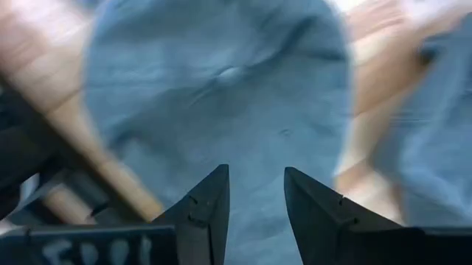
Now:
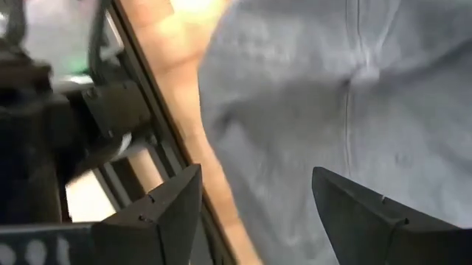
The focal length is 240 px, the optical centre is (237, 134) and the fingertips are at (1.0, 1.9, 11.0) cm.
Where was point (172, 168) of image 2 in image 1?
[94, 198]
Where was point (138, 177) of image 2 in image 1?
[58, 217]
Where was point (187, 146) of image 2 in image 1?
[101, 174]
